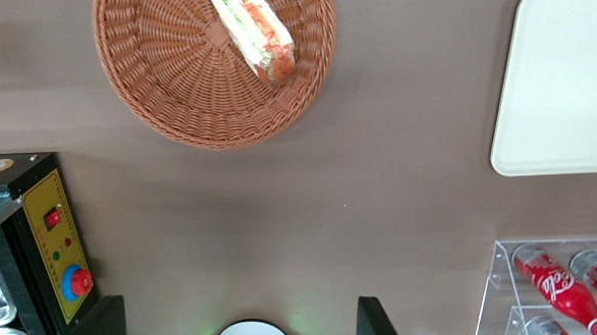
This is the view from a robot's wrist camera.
Question: Which side of the image should the basket near column 169, row 59 move toward to become horizontally centred?
Answer: right

Question: Would the gripper fingertips be able to reach the sandwich by moving at most 30 inches in a straight line?
Answer: yes

Question: In the image, which vertical direction moves the gripper away from the basket near column 169, row 59?
Answer: down

